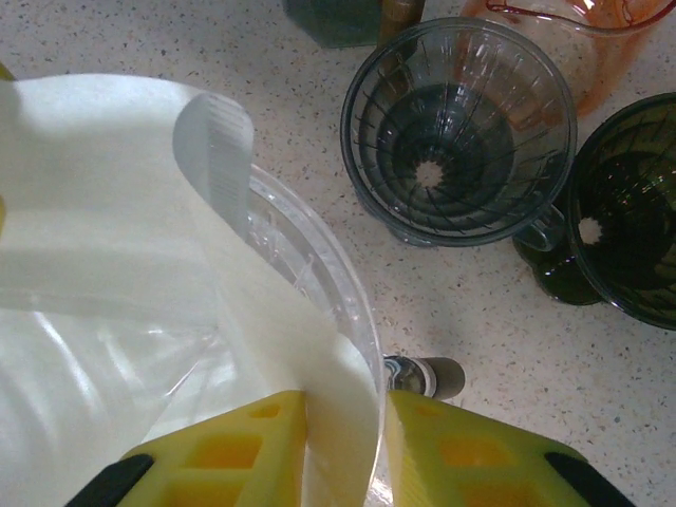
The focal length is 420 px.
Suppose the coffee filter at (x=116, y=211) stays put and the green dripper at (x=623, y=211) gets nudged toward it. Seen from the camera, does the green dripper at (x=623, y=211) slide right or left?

Left.

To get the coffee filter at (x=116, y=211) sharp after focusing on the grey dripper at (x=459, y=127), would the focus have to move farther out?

No.

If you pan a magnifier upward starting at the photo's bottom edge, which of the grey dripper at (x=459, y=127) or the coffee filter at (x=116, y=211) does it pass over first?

The coffee filter.

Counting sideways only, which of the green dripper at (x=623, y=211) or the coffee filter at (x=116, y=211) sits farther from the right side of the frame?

The coffee filter.

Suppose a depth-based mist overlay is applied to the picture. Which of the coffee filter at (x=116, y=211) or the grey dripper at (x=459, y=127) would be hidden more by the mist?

The grey dripper.

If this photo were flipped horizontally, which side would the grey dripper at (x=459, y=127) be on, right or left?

Left.

